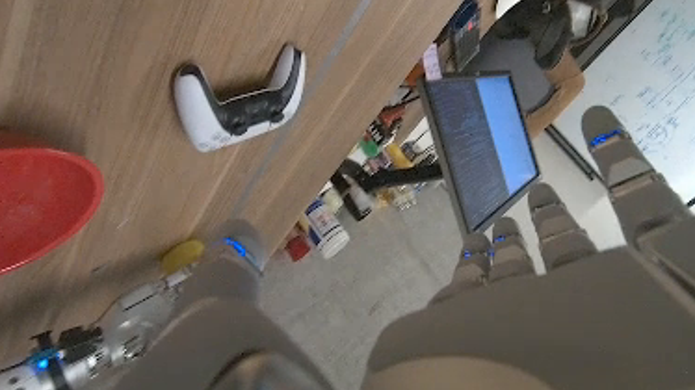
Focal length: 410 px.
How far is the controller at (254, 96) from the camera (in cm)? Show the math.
Real span ≈ 14.8 cm
Opposite edges: (178, 111), (303, 87)
Apparent span = √((303 - 178)² + (111 - 87)²) = 127 px
Depth = focal length · real span / apparent span = 410 · 14.8 / 127 = 47.8 cm
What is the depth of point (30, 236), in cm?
39.6
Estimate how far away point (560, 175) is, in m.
2.32
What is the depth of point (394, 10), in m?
0.63
